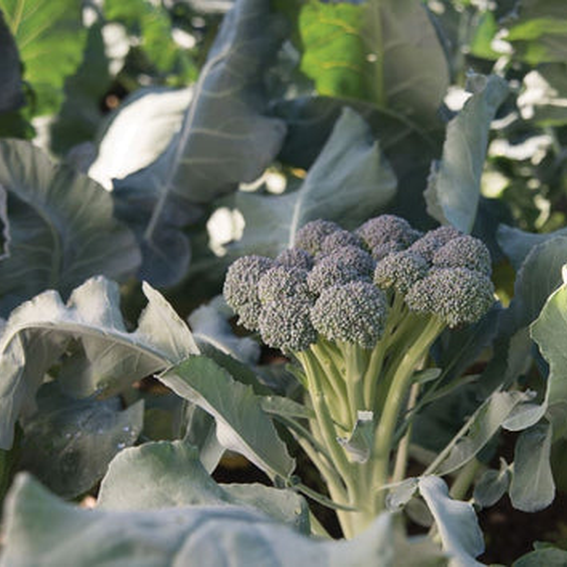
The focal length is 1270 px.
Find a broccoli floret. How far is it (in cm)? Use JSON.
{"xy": [452, 295], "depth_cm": 62.3}
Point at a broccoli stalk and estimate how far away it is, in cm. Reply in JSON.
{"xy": [359, 340], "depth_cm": 61.5}
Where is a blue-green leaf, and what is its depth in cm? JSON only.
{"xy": [188, 486], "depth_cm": 57.1}
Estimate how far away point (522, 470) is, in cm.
63.9
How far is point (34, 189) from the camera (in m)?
0.814
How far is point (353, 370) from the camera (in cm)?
64.8
